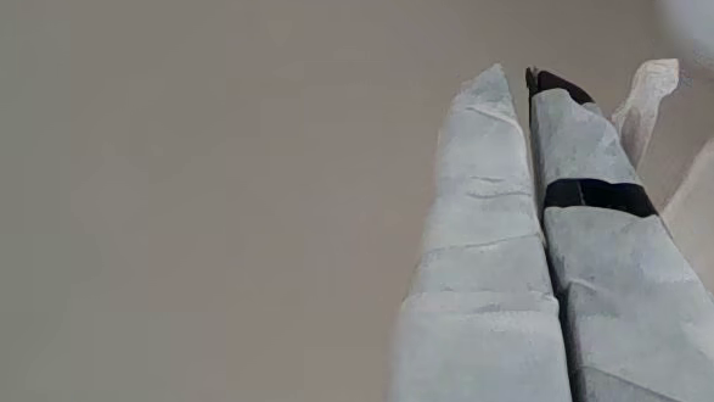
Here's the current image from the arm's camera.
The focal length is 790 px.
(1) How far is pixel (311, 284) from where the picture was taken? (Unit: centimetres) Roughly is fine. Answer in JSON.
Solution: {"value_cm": 34}
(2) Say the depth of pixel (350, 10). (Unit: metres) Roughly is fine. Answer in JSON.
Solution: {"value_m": 0.41}
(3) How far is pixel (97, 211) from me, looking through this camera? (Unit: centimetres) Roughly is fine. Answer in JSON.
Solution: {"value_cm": 35}
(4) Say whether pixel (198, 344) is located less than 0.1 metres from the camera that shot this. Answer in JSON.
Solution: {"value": false}
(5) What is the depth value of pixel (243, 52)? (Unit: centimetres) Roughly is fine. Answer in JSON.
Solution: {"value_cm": 40}
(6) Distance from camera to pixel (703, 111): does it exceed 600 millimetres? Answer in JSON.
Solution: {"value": false}
